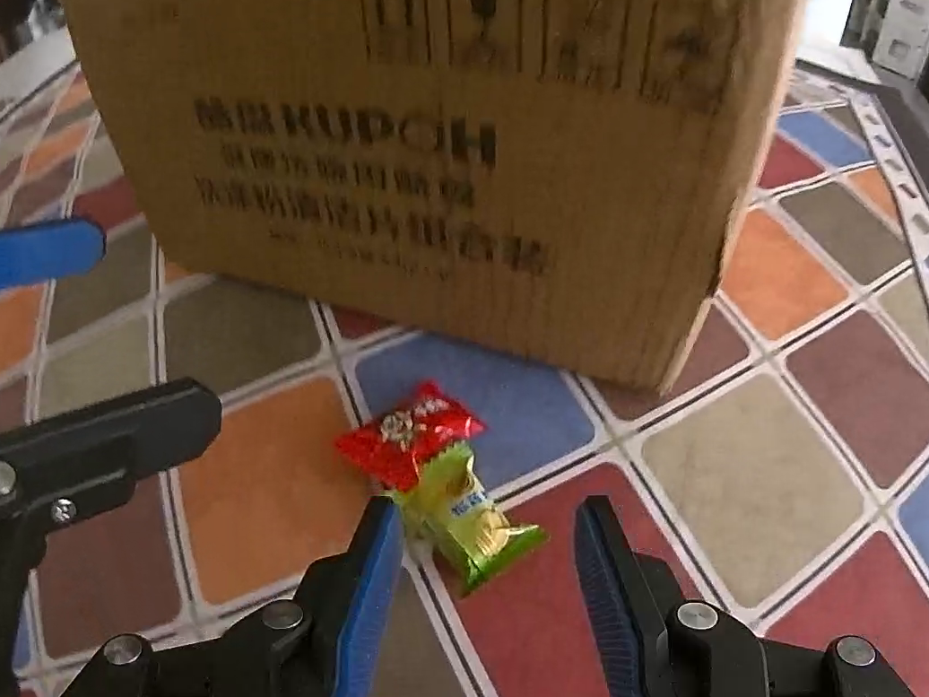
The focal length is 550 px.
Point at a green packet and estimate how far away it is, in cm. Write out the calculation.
Location: (447, 507)
Edges: (422, 469), (508, 566)
Size in the image = √((508 - 422)² + (566 - 469)²) = 130 px
Physical size ≈ 3.8 cm
Depth = focal length · physical size / size in the image = 550 · 3.8 / 130 = 16.1 cm
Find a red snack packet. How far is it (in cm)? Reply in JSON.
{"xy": [422, 426], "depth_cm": 16.6}
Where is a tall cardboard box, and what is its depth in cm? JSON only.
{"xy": [477, 106], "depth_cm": 11.9}
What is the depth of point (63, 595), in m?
0.143
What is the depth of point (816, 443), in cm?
17.7
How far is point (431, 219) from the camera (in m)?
0.155
